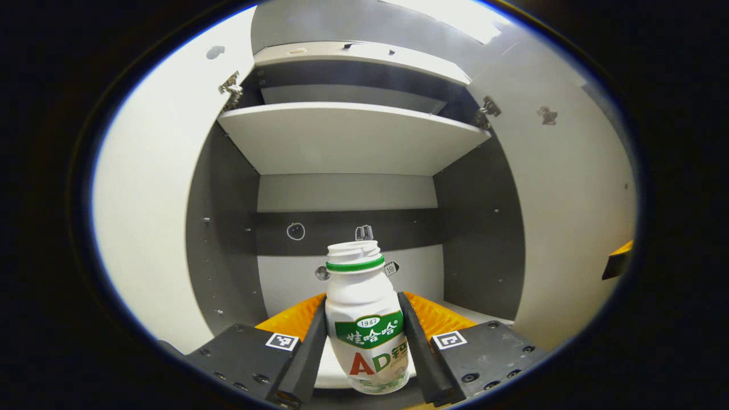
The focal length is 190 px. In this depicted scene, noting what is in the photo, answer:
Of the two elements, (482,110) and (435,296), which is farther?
(435,296)

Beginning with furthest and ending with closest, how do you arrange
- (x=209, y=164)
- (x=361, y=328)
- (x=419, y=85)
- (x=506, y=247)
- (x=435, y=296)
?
1. (x=435, y=296)
2. (x=419, y=85)
3. (x=506, y=247)
4. (x=209, y=164)
5. (x=361, y=328)

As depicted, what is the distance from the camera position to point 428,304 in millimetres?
111

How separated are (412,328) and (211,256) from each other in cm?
27.1

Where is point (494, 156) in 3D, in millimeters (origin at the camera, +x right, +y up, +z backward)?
(262, 117, -283)

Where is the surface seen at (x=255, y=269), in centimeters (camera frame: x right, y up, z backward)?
(-25.3, -16.3, -35.1)

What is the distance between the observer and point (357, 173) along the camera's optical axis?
1.549 ft

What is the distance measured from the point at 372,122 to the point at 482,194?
0.911 ft

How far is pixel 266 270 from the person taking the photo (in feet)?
1.217

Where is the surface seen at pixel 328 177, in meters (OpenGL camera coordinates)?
(-0.089, 0.090, -0.455)

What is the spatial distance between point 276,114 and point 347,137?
5.46 inches

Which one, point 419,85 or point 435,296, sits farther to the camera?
point 435,296

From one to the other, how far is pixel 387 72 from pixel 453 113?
0.205 meters

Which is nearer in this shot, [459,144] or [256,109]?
[256,109]

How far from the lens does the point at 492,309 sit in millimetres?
257

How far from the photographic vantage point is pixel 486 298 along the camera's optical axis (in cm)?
28.5

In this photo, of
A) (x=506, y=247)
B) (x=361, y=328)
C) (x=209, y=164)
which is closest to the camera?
(x=361, y=328)

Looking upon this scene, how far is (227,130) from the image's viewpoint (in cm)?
22.3

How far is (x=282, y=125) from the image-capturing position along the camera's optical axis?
254mm

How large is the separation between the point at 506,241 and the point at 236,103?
568 millimetres

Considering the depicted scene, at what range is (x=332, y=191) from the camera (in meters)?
0.446

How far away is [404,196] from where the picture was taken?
0.481m

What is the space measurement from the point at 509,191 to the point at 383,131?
265mm
